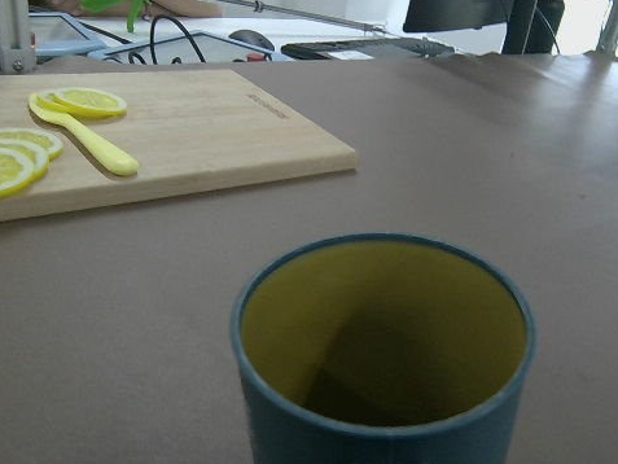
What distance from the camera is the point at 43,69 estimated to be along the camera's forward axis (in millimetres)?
627

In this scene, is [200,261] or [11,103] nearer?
[200,261]

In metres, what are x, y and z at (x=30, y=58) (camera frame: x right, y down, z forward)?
(-0.276, -0.172, 0.615)

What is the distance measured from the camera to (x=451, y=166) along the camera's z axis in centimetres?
57.4

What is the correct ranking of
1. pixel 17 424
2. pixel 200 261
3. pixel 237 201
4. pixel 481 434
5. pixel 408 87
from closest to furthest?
pixel 481 434
pixel 17 424
pixel 200 261
pixel 237 201
pixel 408 87

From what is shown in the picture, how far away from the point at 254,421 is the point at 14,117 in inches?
16.95

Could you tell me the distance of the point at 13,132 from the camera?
1.477ft

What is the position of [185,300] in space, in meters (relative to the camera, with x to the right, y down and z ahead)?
(-0.069, 0.038, 0.341)

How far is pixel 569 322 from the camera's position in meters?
0.374

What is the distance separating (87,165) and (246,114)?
18.0 cm

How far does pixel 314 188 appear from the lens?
49.1cm

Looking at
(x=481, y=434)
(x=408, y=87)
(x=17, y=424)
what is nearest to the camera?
(x=481, y=434)

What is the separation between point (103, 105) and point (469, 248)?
0.319 m

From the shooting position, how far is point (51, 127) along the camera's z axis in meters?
0.477

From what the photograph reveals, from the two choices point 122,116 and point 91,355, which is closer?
point 91,355

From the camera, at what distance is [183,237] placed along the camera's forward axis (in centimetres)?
39.7

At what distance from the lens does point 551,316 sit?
376 mm

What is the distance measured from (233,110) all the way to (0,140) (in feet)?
0.692

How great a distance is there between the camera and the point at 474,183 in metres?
0.547

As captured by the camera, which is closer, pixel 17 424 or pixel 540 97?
pixel 17 424

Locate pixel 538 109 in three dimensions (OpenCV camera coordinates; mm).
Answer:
(311, -166, 800)

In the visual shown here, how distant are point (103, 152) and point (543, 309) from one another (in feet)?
1.048

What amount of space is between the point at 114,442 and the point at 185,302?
10.0 cm
